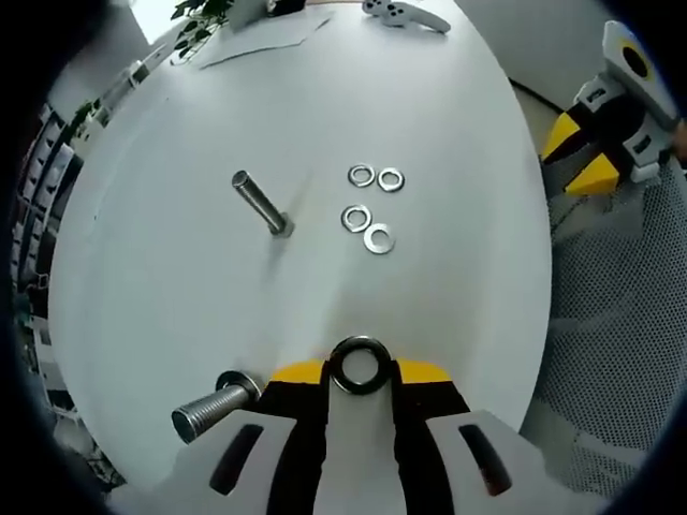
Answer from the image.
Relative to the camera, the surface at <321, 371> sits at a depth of 0.09 m.
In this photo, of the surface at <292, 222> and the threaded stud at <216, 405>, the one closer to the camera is the threaded stud at <216, 405>.
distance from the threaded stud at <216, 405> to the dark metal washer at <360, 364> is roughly 0.08 m
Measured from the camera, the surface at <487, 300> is 0.13 m away.
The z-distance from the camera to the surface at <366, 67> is 0.19 m.
